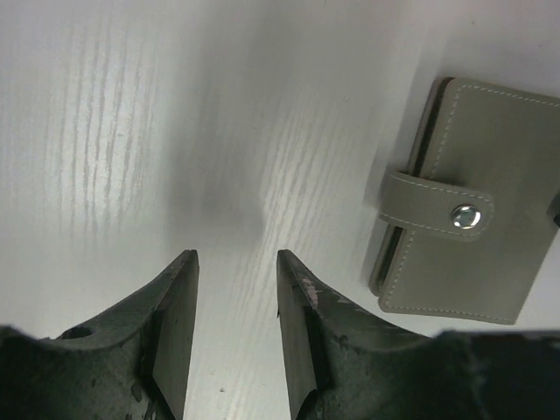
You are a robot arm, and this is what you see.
Please work out how wide the card holder is.
7.6 cm

What's the camera depth reading for the card holder?
14.1 cm

